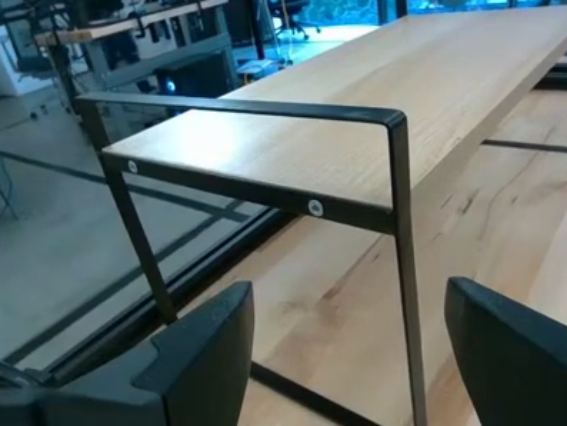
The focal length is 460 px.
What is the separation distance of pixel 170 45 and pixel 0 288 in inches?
89.73

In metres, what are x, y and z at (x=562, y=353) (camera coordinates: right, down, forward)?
(0.041, 0.021, 0.065)

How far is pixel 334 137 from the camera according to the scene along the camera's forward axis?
23.0 cm

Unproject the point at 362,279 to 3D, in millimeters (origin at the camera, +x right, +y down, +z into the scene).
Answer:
(63, 53, 365)

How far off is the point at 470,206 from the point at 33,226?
2895mm

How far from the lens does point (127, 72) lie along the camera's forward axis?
355.6cm

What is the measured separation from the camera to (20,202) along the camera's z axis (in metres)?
3.174

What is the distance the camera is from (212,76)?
12.025 ft

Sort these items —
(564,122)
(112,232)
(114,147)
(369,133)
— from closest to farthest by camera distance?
(369,133)
(114,147)
(564,122)
(112,232)

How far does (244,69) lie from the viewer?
13.774 ft

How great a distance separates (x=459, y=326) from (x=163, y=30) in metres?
3.971

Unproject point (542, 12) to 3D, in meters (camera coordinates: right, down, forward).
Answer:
(0.233, -0.181, 0.405)

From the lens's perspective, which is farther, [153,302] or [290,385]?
[153,302]

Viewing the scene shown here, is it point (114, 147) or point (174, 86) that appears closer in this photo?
point (114, 147)

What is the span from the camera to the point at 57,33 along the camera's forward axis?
11.423 feet

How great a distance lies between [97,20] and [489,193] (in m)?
3.757

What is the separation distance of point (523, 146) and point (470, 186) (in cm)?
11.4

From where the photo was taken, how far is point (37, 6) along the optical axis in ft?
11.695

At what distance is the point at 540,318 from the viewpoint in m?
0.080

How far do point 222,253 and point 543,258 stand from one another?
266 mm

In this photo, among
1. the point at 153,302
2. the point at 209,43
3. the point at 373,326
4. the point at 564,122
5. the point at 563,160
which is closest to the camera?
the point at 373,326

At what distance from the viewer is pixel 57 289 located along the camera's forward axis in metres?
2.128

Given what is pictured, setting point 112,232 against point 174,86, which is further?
point 174,86
